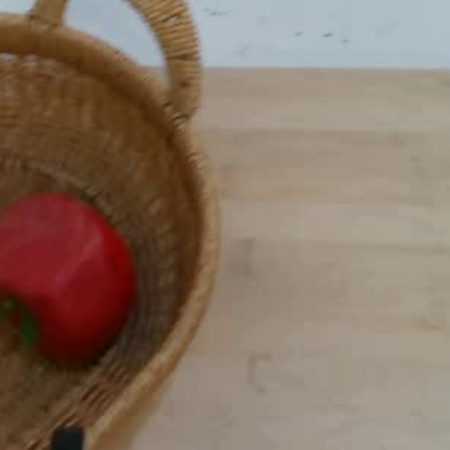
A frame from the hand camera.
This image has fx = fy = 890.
Estimate the red pepper's real width, not how big it looks in the image. No need to be exact. Tell me briefly.
To grasp the red pepper, the gripper must open about 0.08 m.
